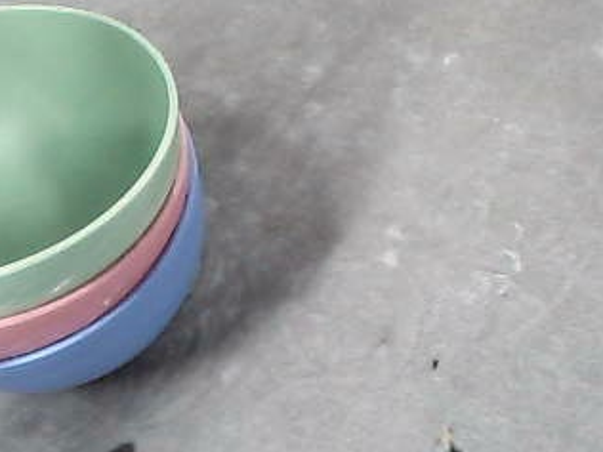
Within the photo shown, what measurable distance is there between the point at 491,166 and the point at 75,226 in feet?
0.64

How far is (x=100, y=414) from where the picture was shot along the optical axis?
1.182 ft

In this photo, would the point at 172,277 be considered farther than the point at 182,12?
No

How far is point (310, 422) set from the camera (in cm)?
34.2

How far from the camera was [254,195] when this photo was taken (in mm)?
413

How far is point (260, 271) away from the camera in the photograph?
388 millimetres

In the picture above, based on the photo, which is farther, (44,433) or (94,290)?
(44,433)

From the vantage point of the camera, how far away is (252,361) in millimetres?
362

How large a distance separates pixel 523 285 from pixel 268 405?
0.12m

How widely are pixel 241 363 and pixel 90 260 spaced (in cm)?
10.5

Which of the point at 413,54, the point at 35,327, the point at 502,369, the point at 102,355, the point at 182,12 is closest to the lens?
the point at 35,327

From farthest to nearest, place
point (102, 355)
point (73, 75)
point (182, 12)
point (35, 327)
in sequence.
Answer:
point (182, 12), point (73, 75), point (102, 355), point (35, 327)

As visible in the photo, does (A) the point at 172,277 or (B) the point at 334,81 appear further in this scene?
(B) the point at 334,81

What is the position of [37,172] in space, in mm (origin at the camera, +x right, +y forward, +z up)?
(-121, 397, 24)

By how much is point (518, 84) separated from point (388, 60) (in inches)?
2.62

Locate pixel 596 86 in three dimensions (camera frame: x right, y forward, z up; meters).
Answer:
(0.137, 0.412, 0.064)

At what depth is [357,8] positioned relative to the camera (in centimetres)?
47.1

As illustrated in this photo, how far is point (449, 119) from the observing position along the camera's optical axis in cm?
41.7

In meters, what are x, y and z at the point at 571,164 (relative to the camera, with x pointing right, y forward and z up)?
(0.120, 0.390, 0.027)

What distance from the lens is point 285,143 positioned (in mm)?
427

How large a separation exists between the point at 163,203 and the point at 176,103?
0.04 metres

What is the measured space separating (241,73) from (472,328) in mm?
192

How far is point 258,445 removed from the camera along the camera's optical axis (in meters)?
0.34
